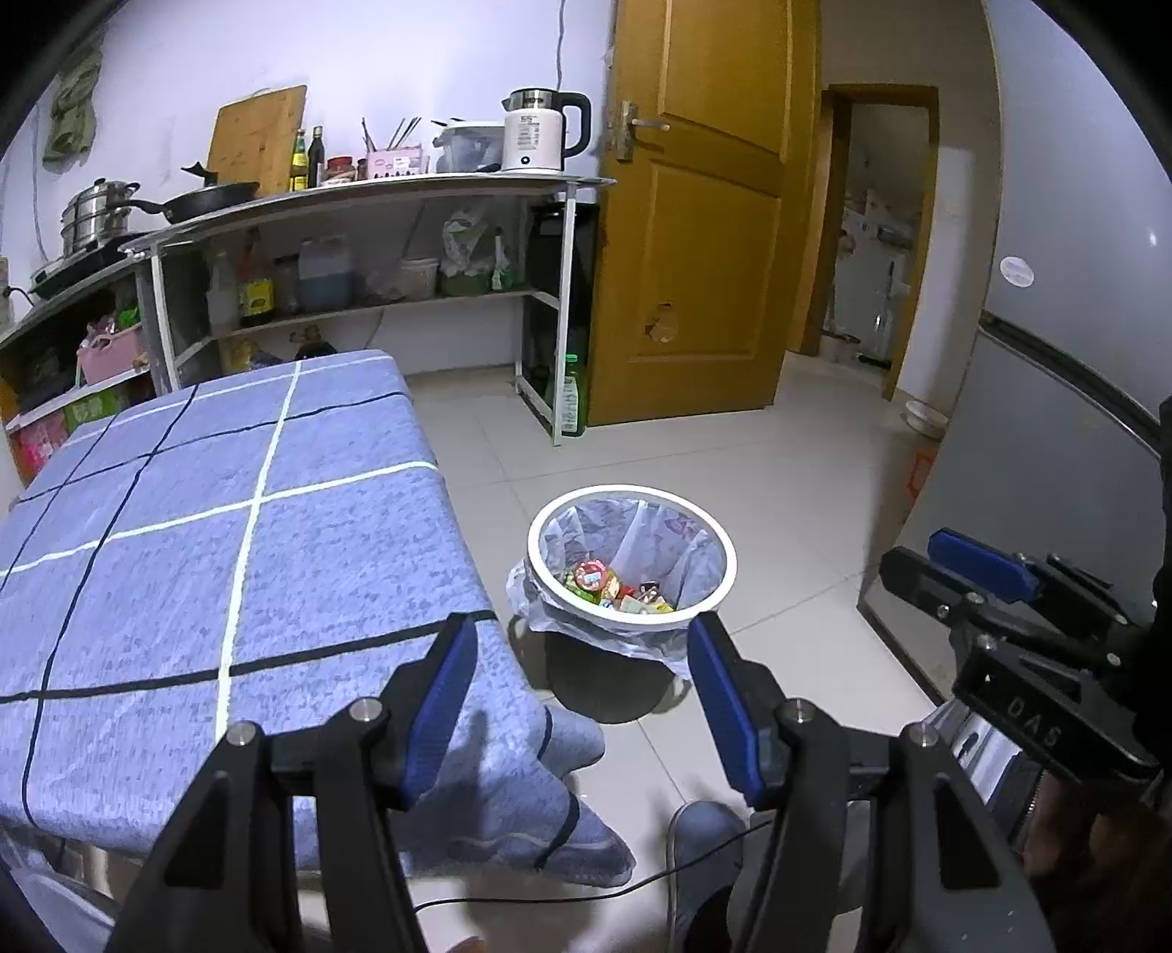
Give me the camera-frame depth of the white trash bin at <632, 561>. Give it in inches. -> approximately 24.8 inches
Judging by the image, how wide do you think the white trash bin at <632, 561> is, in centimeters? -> approximately 22.5 centimeters
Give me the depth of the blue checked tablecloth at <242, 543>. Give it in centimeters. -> approximately 23.7 centimeters
